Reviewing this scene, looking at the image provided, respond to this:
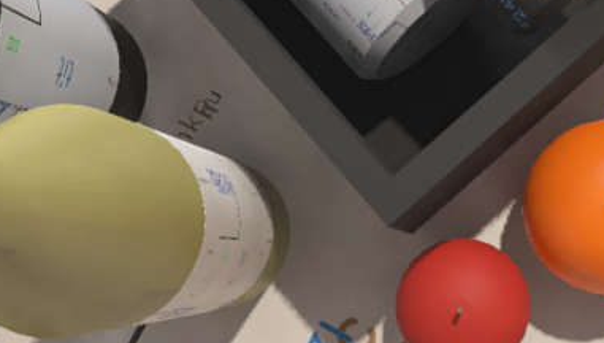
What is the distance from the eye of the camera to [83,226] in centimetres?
29.2

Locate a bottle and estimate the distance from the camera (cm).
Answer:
(34, 218), 27.8 cm

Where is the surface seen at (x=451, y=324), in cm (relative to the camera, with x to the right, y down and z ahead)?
(6.6, 6.8, 42.8)

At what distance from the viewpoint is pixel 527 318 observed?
0.440 metres

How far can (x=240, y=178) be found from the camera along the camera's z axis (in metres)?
0.433

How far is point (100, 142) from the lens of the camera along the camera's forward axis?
312 mm

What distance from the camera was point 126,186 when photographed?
12.13 inches

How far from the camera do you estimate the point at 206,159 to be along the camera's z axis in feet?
1.302

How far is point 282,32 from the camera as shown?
51.2 cm

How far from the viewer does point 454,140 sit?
373 mm

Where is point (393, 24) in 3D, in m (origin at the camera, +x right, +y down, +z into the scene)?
(0.040, -0.064, 0.419)
